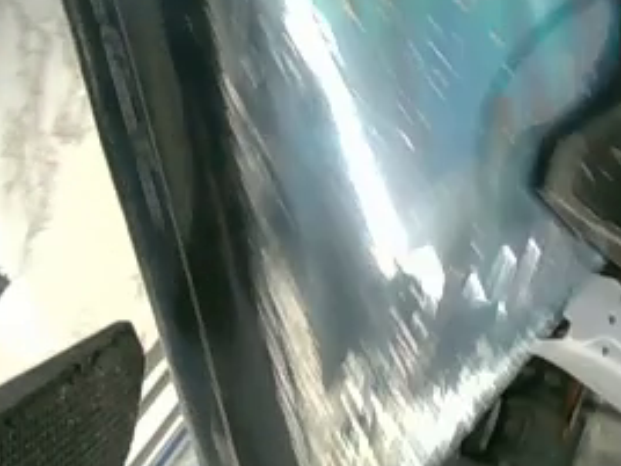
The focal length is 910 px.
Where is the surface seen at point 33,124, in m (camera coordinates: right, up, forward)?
(-0.090, 0.036, 0.309)

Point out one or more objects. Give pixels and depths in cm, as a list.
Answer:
- cover (351, 1): 15.4 cm

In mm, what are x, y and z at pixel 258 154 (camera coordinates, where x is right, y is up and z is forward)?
(-8, 12, 142)

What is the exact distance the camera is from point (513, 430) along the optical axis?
4637mm

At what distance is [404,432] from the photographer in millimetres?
189

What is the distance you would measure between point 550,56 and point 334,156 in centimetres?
8.5

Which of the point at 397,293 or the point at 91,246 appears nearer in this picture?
the point at 397,293

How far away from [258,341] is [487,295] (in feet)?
0.25

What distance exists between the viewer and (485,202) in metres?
0.20

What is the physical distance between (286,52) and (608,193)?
12.6cm

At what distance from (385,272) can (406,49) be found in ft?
0.14

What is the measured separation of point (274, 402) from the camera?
0.518ft

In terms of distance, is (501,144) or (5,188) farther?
(5,188)

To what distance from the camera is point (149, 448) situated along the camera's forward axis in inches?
18.03

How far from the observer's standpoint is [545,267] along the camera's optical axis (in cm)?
23.2

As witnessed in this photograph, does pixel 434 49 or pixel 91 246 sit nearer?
pixel 434 49

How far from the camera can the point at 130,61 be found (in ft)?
0.44

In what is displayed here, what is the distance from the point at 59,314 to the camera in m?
0.36
